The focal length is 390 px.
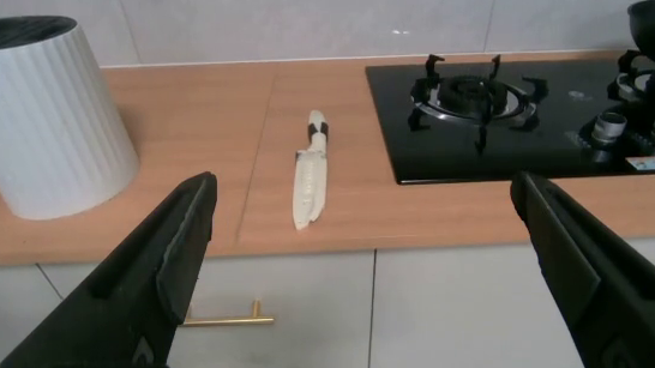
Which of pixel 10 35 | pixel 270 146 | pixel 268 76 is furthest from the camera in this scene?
pixel 268 76

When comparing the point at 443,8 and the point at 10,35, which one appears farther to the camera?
the point at 443,8

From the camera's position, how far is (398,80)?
75.6cm

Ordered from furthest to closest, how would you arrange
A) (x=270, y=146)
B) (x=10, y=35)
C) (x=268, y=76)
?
(x=268, y=76) > (x=270, y=146) > (x=10, y=35)

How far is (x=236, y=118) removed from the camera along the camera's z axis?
25.95 inches

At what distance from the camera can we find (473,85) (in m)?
0.678

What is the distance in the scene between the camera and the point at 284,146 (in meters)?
0.579

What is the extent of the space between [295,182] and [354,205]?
0.081 meters

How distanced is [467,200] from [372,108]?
26.8 centimetres

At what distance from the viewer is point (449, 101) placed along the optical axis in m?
0.652

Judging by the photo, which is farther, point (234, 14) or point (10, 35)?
point (234, 14)

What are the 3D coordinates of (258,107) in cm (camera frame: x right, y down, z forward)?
(-12.1, -13.4, 69.1)

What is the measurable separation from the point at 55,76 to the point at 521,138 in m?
0.594

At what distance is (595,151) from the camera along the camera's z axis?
0.551 meters

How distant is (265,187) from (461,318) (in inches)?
12.98

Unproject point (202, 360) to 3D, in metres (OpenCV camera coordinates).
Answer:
(-0.195, 0.275, 0.604)

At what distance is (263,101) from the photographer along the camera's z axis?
2.325 feet

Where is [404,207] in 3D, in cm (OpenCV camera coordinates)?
(9.2, 2.9, 46.3)

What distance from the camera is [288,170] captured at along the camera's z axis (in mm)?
531

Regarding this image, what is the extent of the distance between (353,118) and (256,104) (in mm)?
179

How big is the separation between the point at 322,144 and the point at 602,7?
75.6cm

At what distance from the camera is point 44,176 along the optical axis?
0.431 m
